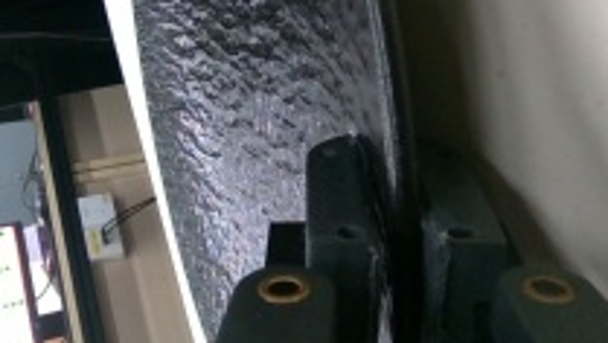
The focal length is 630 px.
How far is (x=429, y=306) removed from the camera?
8.2 cm

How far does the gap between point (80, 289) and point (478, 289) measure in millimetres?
1179

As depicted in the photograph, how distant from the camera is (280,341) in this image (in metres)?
0.06

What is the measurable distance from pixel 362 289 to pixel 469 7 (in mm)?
56

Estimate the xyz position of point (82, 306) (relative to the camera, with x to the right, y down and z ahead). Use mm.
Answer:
(-394, 241, 1139)

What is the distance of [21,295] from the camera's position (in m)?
1.73

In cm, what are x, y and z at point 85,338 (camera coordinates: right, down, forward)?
(-37.9, 29.1, 111.2)

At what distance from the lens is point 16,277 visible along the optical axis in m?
1.74

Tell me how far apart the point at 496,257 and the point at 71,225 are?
1.25 metres

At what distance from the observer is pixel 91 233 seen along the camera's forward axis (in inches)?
59.18

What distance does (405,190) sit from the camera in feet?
0.29

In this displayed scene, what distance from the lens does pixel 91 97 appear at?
1.69m

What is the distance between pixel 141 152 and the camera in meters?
1.64

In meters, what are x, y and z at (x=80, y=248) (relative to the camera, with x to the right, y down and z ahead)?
(-0.420, 0.144, 1.197)

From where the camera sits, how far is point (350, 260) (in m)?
0.08
